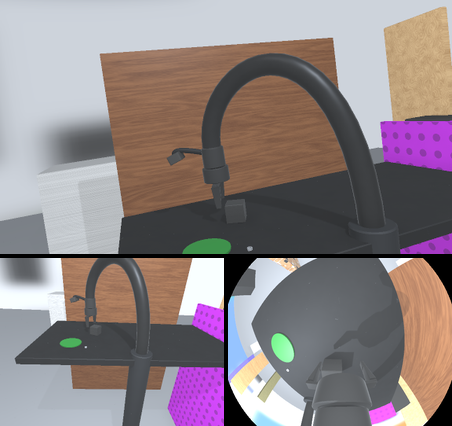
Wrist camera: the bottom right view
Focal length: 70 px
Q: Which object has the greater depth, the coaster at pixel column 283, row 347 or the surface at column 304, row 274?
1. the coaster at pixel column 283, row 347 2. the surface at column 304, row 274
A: 1.
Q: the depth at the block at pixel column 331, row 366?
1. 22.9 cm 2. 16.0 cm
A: 2.
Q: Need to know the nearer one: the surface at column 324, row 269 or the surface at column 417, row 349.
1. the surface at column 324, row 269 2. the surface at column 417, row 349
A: 1.
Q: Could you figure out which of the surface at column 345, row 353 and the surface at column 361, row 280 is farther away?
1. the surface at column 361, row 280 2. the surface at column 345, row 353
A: 2.
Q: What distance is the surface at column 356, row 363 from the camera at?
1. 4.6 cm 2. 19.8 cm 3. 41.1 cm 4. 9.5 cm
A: 2.
